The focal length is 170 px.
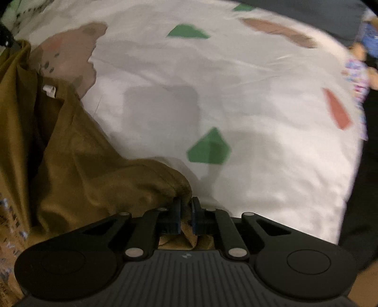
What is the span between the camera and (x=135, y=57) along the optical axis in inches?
8.48

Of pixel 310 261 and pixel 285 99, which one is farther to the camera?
pixel 285 99

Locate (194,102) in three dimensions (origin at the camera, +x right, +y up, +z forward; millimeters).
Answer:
(10, 72, 217)

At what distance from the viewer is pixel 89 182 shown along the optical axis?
14.2cm

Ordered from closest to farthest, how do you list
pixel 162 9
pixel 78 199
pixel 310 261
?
pixel 310 261 < pixel 78 199 < pixel 162 9

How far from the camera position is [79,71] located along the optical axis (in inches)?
7.88

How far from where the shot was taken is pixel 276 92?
0.228m

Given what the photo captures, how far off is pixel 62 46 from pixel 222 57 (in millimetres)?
294

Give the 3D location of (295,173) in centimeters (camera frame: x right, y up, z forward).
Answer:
(15.6, -2.0, 22.0)

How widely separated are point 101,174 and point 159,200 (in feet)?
0.191

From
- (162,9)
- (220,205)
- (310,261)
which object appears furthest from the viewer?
(162,9)

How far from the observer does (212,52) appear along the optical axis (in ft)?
0.796

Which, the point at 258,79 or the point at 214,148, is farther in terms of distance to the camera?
the point at 258,79

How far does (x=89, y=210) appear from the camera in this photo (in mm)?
145

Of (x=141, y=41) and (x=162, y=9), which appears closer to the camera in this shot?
(x=141, y=41)

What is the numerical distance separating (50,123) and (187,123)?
0.170 metres

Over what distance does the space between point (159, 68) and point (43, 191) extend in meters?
0.211

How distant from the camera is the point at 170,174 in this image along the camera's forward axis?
0.495 feet

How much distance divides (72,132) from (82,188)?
0.060 m

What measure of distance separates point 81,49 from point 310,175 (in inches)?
16.68

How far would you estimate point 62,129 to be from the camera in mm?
154

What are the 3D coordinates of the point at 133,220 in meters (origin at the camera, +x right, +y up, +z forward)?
(-0.028, -0.032, 0.085)

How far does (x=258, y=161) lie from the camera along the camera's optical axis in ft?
0.708
